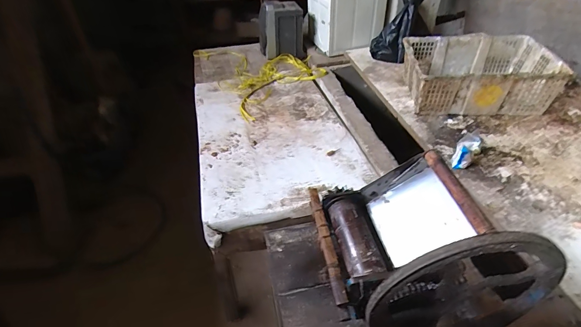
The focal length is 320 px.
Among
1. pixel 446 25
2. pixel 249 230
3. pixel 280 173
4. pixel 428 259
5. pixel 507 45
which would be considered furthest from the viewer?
pixel 446 25

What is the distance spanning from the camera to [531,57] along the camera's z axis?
1221mm

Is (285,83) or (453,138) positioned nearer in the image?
(453,138)

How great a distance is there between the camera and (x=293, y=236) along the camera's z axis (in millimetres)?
819

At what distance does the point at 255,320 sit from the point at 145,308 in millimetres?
508

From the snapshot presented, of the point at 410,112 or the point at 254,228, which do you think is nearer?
the point at 254,228

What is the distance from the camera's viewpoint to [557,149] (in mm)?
1010

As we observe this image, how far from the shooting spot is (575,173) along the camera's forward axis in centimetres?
92.7

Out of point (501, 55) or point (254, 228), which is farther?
point (501, 55)

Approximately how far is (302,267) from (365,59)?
113.3 centimetres

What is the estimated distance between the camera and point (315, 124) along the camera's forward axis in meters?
1.244

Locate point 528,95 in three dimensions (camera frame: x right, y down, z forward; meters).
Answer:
(0.791, -0.226, 1.097)

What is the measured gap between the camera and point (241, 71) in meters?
1.584

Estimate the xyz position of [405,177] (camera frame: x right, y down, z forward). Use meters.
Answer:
(0.201, 0.025, 0.574)

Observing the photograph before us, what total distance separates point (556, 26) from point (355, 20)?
0.822 metres

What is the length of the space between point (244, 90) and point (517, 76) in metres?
1.025

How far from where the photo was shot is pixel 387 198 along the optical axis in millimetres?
586

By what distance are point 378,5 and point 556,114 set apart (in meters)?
0.863

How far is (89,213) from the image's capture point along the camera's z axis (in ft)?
5.728

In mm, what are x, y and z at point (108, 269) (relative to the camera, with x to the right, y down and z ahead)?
(-911, 530, 1582)

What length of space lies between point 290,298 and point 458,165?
0.624m

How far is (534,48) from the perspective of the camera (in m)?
1.243

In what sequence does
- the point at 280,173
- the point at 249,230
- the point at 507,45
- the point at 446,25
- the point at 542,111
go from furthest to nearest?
the point at 446,25 → the point at 507,45 → the point at 542,111 → the point at 280,173 → the point at 249,230
